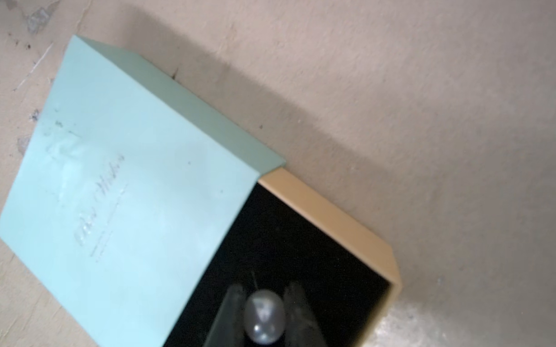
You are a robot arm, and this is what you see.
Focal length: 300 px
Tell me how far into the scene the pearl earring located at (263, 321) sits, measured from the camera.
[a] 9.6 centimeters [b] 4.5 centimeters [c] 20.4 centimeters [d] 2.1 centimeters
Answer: [a]
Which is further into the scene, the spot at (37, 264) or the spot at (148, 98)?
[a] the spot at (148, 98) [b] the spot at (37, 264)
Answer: [b]
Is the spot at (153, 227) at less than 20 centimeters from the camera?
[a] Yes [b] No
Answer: [a]
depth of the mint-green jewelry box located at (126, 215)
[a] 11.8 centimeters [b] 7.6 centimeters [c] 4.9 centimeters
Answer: [a]
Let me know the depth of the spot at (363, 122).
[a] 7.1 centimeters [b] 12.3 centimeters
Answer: [b]
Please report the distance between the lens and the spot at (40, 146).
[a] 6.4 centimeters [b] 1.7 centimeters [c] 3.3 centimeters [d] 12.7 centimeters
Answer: [d]
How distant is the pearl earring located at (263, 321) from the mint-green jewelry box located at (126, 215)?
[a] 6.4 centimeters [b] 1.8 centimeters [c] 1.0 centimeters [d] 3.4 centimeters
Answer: [a]
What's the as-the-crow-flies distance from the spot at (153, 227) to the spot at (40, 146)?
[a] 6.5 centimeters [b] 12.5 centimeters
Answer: [a]
